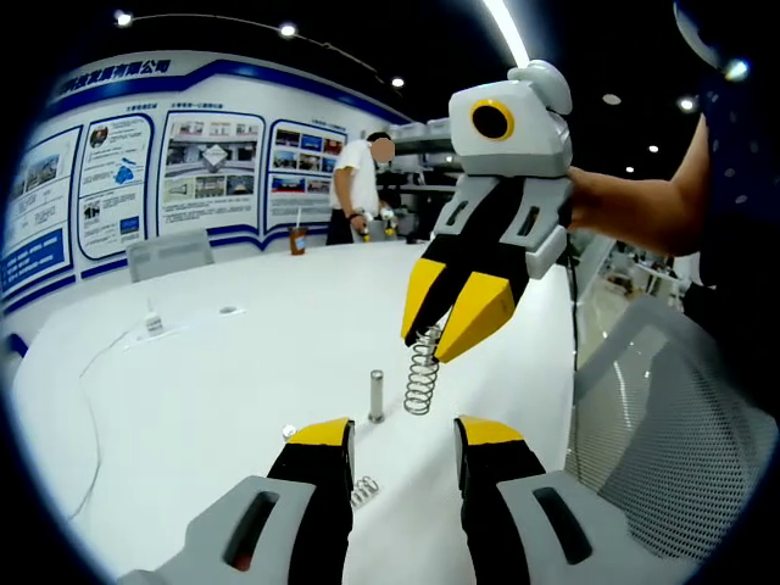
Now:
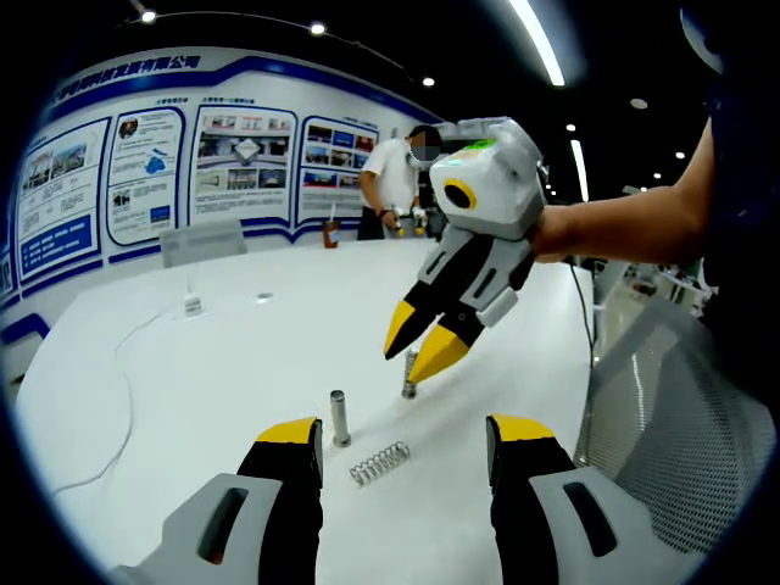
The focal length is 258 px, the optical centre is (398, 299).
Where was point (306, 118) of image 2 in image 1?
[274, 122]
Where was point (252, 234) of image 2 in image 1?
[221, 243]
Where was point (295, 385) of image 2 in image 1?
[259, 410]
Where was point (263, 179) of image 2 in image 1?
[231, 186]
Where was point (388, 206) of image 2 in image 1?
[357, 209]
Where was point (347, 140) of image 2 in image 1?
[316, 144]
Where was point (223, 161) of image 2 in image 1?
[191, 168]
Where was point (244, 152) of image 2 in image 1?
[212, 159]
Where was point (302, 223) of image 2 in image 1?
[271, 230]
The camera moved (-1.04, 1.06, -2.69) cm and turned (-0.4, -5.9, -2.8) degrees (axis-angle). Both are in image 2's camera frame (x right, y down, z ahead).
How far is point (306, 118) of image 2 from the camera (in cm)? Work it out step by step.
Same point in image 1: (274, 122)
Lens distortion: too large to triangulate
Depth ≈ 188.6 cm
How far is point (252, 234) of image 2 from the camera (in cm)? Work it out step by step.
Same point in image 1: (221, 243)
Lens distortion: too large to triangulate
Depth ≈ 198.5 cm
